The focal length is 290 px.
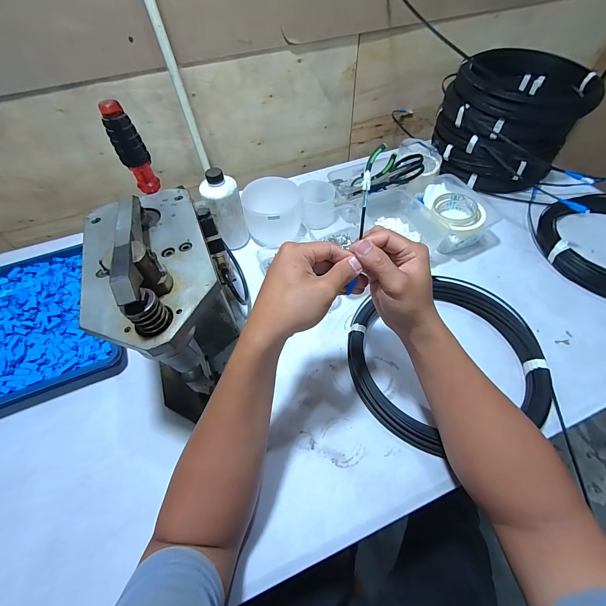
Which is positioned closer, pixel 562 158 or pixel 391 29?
pixel 391 29

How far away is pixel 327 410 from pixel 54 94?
0.791m

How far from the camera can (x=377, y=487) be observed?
36.6 centimetres

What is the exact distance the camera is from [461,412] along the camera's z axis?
311mm

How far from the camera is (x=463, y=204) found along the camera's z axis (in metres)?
0.590

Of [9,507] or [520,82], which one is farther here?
[520,82]

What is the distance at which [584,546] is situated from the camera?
9.88 inches

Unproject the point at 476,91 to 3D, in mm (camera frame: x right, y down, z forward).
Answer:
(350, -427, 584)

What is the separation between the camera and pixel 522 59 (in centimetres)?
68.1

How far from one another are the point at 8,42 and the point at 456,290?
93.0 centimetres

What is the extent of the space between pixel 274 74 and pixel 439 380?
770mm

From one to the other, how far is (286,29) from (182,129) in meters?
0.322

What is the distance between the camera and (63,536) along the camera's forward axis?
347 millimetres

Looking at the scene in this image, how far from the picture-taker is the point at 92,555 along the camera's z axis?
34.4 centimetres

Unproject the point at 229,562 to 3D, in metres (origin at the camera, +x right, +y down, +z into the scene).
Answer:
(-0.073, 0.259, 0.288)

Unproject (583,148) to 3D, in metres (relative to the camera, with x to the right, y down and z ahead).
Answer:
(1.112, -0.614, 1.144)

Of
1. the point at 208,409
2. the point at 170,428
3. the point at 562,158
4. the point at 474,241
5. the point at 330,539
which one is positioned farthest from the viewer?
the point at 562,158

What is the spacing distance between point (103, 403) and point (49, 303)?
0.801 ft

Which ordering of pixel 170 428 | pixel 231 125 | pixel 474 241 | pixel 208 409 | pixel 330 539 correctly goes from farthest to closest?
pixel 231 125, pixel 474 241, pixel 170 428, pixel 330 539, pixel 208 409

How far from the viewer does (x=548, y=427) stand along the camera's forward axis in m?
0.401

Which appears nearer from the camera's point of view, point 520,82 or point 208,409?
point 208,409

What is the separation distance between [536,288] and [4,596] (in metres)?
0.867

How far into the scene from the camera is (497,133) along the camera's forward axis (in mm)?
595
